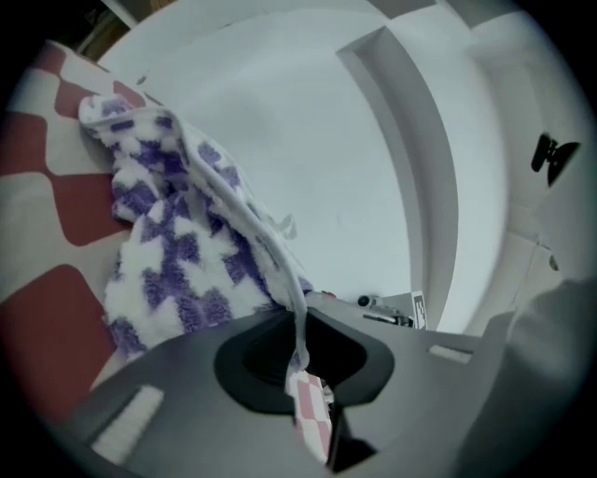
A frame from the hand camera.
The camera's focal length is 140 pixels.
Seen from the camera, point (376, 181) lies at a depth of 44.6 cm.
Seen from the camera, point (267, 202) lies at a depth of 40.9 cm.
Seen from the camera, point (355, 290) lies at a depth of 59.1 cm.
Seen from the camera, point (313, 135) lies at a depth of 37.1 cm.
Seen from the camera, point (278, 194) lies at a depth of 40.9 cm.
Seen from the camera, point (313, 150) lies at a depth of 38.6 cm.
